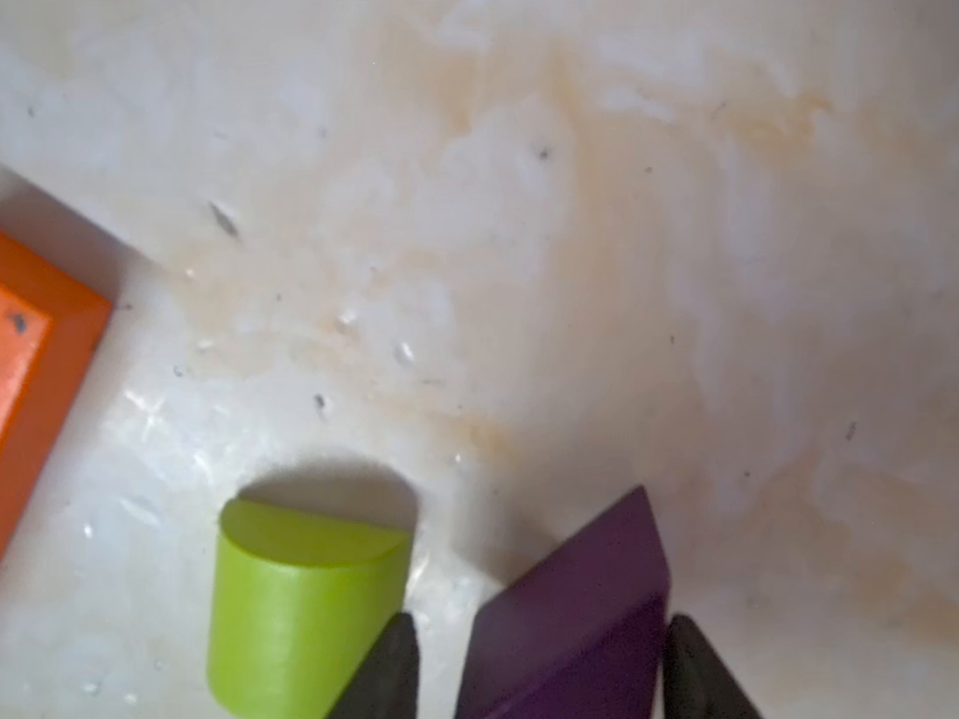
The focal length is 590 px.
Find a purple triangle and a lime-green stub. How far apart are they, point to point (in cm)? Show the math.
Purple triangle: pixel (565, 638), depth ≈ 9.1 cm
Lime-green stub: pixel (309, 575), depth ≈ 10.0 cm
Difference in the image plane ≈ 4.3 cm
Depth difference = 10.0 − 9.1 = 0.9 cm
Straight-line distance = √(difference in the image plane² + depth difference²) = √(4.3² + 0.9²) = 4.4 cm
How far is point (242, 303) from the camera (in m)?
0.11
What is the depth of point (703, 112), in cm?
10.3
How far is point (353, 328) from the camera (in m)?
0.11
